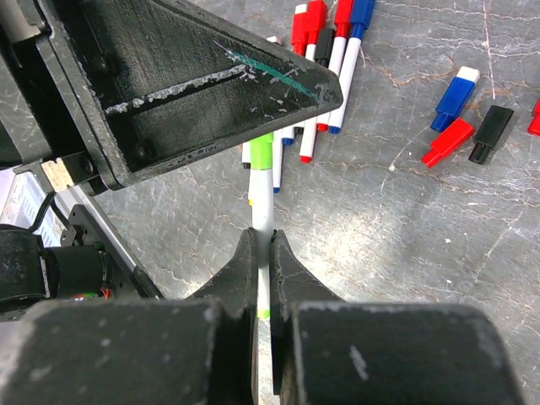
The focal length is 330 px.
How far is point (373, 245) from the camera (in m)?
0.236
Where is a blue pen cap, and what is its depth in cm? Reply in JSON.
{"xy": [452, 103], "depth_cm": 20.3}
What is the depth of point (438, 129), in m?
0.209
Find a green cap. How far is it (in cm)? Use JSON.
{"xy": [261, 145], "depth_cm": 13.1}
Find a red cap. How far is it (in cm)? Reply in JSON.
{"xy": [460, 131], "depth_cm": 19.9}
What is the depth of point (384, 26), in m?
0.240
